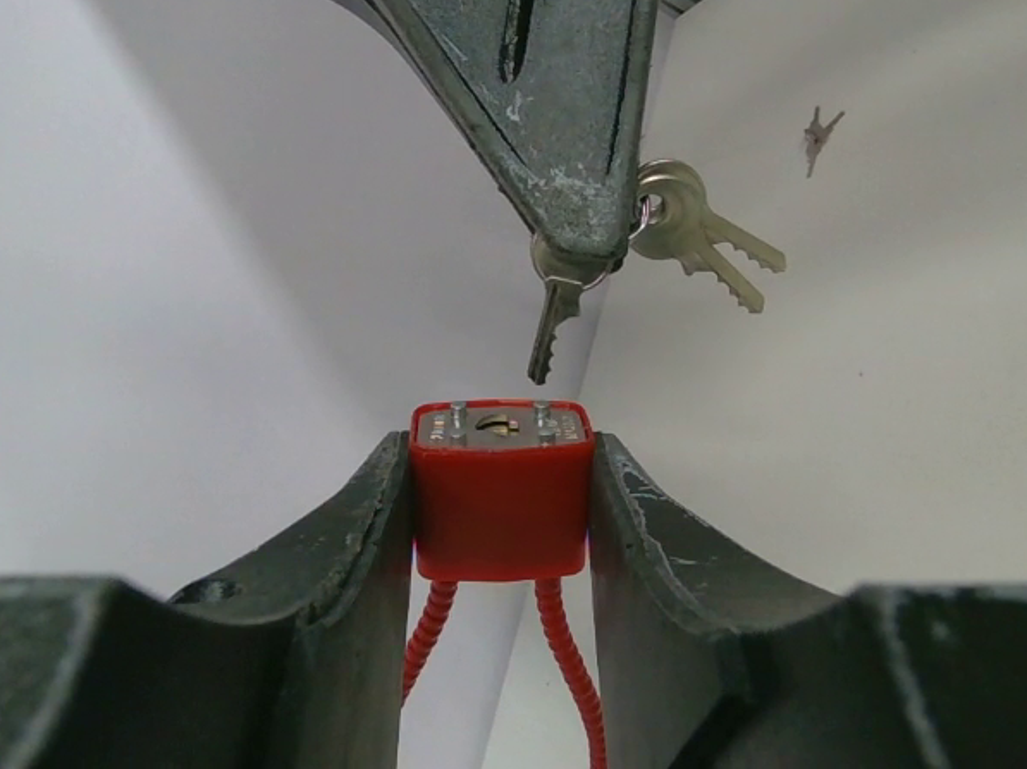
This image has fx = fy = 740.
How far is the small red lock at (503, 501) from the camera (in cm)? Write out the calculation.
Physical size ~ 3.4 cm
Endpoints: (503, 399), (503, 580)
Size in the image = 580 - 399 = 181 px
Distance from the camera = focal length * physical size / size in the image = 740 * 3.4 / 181 = 13.9 cm
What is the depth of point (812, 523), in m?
0.485
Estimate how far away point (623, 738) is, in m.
0.095
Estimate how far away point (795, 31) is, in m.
0.662
